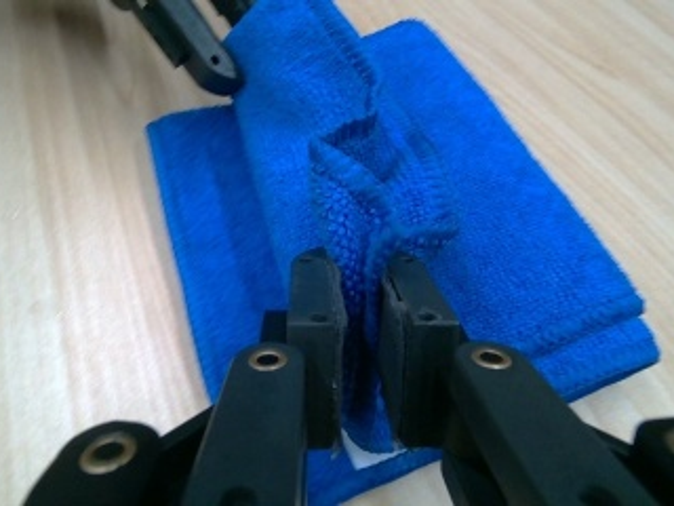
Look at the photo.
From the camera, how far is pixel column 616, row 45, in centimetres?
25.3 cm
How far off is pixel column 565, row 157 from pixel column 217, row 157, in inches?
5.8 in
